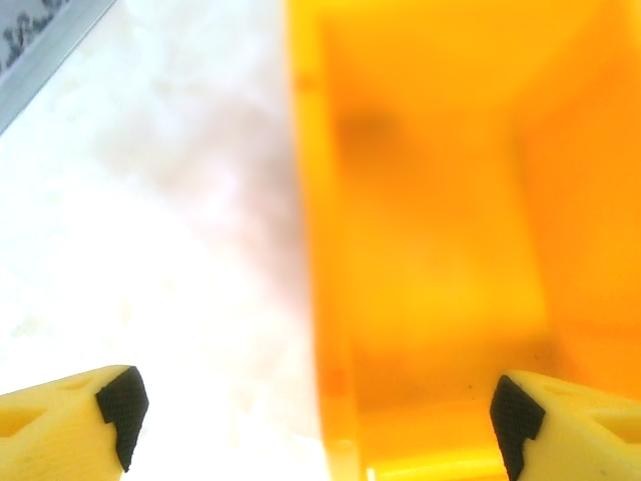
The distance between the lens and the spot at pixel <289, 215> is 195 millimeters.
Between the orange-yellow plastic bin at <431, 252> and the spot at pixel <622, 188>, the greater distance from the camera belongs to the orange-yellow plastic bin at <431, 252>.
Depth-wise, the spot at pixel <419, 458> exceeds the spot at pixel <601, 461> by 77 millimeters.
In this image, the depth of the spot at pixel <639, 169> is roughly 126 millimeters.
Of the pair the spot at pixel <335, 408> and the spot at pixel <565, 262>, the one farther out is the spot at pixel <565, 262>.
